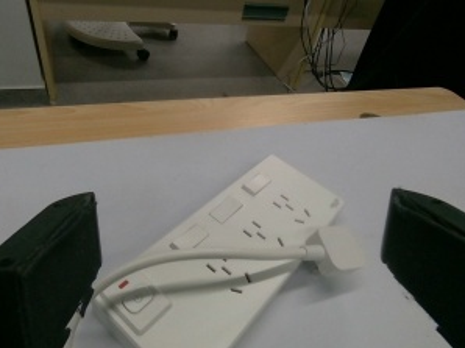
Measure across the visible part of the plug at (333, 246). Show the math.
True span ≈ 3.5 cm
Edges: (324, 227), (345, 271)
Span in pixels = √((345 - 324)² + (271 - 227)²) = 49 px
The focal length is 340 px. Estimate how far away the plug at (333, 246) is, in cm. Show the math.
Distance from the camera = focal length · true span / span in pixels = 340 · 3.5 / 49 = 24.3 cm
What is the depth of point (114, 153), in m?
0.339
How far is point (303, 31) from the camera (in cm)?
163.5
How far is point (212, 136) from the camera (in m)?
0.384
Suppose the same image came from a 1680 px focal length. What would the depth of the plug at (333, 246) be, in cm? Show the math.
Distance from the camera = focal length · true span / span in pixels = 1680 · 3.5 / 49 = 120.0 cm
